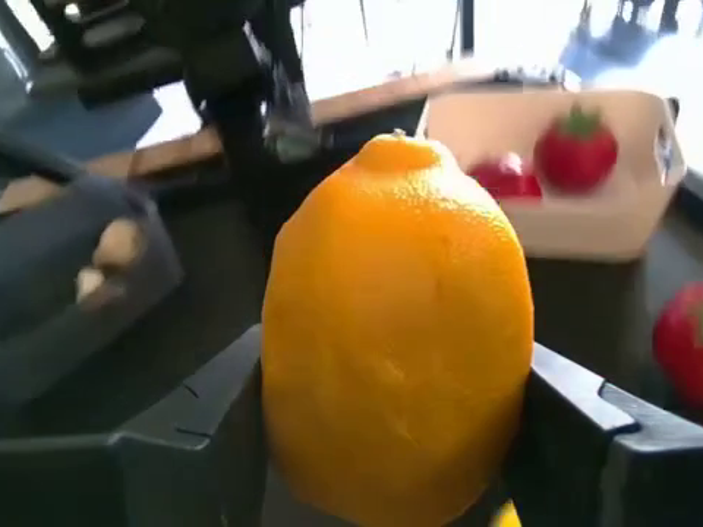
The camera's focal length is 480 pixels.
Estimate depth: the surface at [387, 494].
0.08 meters.
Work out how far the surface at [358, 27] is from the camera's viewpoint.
3.15 meters.
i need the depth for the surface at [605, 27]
2.65 meters.
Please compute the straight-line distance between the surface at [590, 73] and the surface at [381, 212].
2.66 meters.
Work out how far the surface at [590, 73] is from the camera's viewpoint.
2.29 meters.
